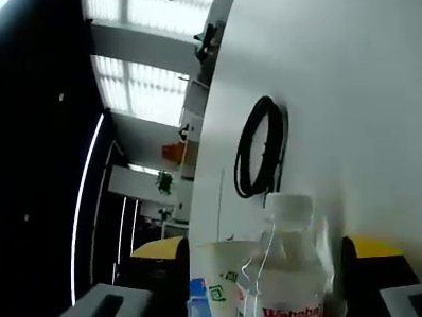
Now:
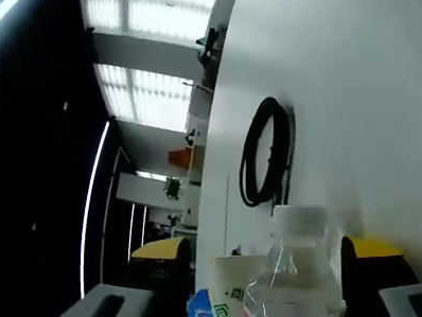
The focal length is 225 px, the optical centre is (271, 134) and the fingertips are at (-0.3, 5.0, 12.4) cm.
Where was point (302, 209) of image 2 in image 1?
[291, 197]
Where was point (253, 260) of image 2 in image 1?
[247, 245]
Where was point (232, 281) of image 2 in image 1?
[227, 265]
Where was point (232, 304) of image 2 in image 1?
[227, 286]
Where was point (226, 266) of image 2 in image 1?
[221, 250]
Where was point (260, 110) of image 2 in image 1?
[255, 109]
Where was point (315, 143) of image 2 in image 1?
[306, 141]
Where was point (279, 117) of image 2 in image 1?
[273, 115]
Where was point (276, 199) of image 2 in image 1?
[268, 191]
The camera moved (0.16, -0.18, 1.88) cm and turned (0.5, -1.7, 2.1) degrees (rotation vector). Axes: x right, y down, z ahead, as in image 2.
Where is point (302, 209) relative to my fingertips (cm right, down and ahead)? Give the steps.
Same point in image 1: (291, 197)
Lens distortion: too large to triangulate
Depth by eye ~ 12.2 cm
Right of the camera ~ 1.8 cm
Down from the camera ~ 4.3 cm
From the fingertips = (right, down, depth) - fingertips = (1.8, 4.3, 12.2) - (-0.3, 5.0, 12.4) = (2.1, -0.7, -0.2) cm
Between the fingers? maybe
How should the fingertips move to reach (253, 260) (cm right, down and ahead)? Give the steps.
Same point in image 1: (247, 245)
Lens distortion: too large to triangulate
Depth by eye ~ 16.2 cm
Right of the camera ~ -1.4 cm
Down from the camera ~ 10.2 cm
From the fingertips = (right, down, depth) - fingertips = (-1.4, 10.2, 16.2) - (-0.3, 5.0, 12.4) = (-1.1, 5.2, 3.8) cm
Between the fingers? no
